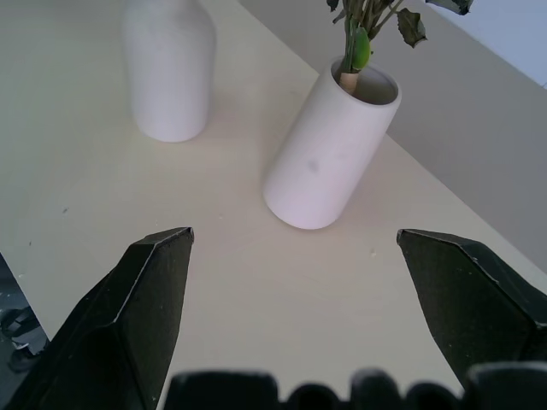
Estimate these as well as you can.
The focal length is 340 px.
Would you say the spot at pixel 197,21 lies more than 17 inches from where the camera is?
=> No
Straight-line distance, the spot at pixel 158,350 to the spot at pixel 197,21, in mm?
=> 262 millimetres
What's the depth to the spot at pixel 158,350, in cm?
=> 7.2 centimetres
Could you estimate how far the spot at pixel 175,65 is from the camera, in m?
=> 0.274 metres
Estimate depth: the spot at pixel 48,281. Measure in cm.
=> 24.5 centimetres
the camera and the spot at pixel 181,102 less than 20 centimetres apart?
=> No
